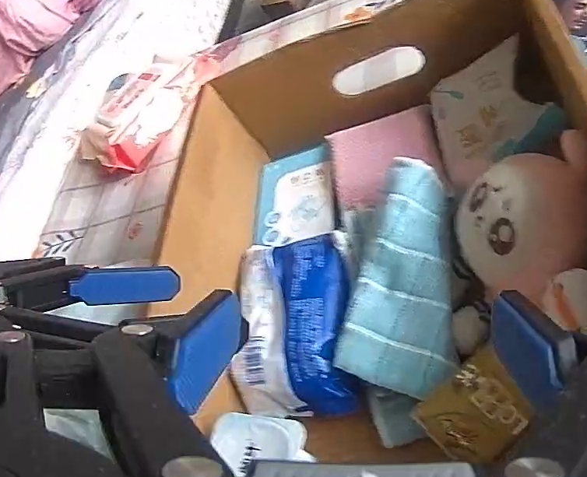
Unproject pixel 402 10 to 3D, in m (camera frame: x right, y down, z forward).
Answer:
(0.085, -0.180, 0.430)

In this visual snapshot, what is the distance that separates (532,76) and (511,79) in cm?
1.7

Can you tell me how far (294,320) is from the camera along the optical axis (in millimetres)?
375

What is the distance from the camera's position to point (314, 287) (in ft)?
1.270

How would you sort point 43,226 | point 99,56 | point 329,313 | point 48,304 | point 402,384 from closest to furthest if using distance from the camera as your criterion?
1. point 48,304
2. point 402,384
3. point 329,313
4. point 43,226
5. point 99,56

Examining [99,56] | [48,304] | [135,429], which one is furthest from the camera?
[99,56]

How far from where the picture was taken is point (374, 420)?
0.354 m

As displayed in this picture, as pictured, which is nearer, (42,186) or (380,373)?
(380,373)

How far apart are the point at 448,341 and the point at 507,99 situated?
0.178 meters

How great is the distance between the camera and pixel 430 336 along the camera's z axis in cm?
34.0

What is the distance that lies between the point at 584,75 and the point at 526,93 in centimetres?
10.3

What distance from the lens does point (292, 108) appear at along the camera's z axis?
1.678ft

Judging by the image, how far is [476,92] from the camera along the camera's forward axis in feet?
1.344

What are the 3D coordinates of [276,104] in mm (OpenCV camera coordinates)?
(-16, -119, 510)

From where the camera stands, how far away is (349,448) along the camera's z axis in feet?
1.163

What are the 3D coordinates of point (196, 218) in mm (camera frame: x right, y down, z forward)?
(-71, -14, 423)

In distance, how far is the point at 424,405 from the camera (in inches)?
12.28

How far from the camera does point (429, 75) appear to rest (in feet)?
1.551

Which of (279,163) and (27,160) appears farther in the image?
(27,160)

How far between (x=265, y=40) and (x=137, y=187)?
26.4 cm

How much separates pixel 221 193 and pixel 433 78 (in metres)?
0.203

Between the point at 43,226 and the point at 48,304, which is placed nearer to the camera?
the point at 48,304

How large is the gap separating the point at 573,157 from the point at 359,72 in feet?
0.749
